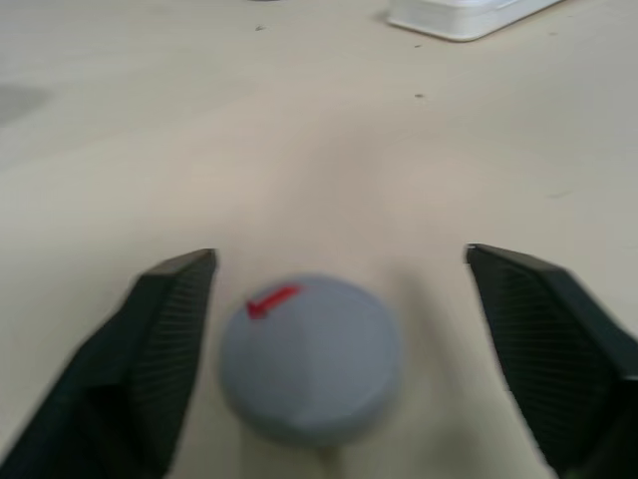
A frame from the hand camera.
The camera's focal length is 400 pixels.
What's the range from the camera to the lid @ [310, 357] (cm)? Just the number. 9.0
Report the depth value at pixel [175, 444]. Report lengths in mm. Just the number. 71
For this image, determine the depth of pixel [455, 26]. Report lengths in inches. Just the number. 11.2
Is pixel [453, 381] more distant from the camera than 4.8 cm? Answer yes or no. Yes.
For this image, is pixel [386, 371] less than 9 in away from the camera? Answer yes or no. Yes.
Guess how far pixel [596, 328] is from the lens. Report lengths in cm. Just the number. 6.2
